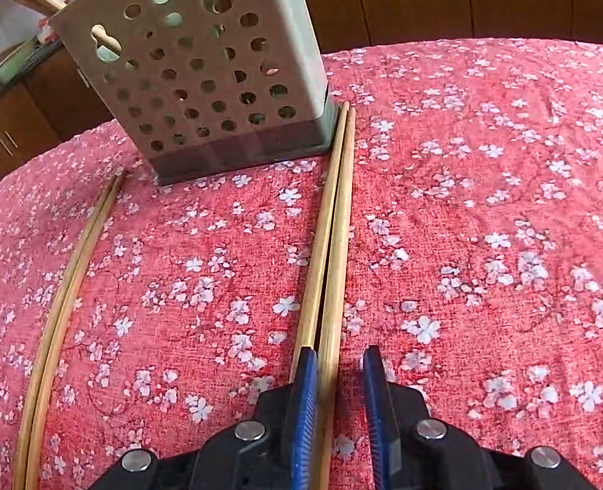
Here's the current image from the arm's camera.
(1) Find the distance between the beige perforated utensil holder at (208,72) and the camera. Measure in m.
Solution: 0.178 m from the camera.
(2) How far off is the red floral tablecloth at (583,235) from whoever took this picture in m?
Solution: Close to 0.128 m.
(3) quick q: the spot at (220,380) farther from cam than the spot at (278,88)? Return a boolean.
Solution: false
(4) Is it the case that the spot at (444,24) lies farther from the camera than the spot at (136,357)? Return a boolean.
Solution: true
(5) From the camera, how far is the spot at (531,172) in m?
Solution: Close to 0.160 m.
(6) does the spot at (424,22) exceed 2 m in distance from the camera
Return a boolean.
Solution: false
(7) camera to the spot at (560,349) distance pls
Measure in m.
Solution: About 0.105 m from the camera.
